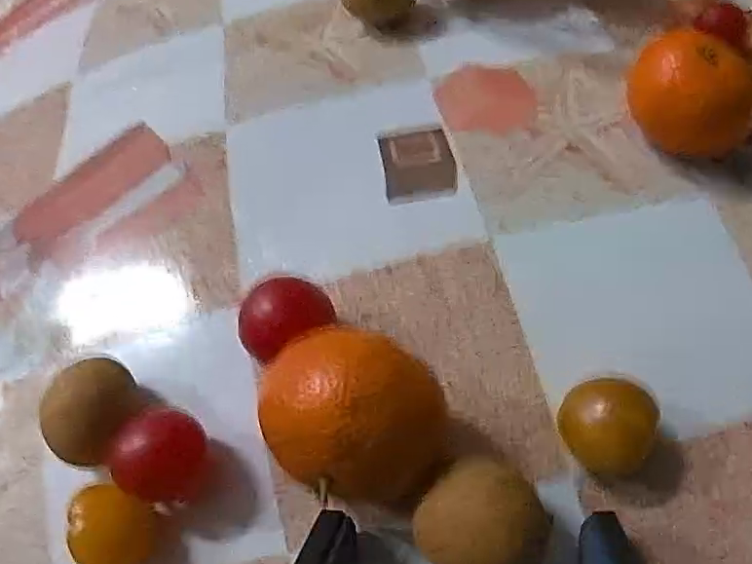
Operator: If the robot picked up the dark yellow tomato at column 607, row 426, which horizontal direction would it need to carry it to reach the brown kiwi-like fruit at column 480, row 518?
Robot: left
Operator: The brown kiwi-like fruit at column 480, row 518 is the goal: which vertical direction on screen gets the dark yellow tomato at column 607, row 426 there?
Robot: down
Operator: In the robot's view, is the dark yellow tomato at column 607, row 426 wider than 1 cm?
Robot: yes
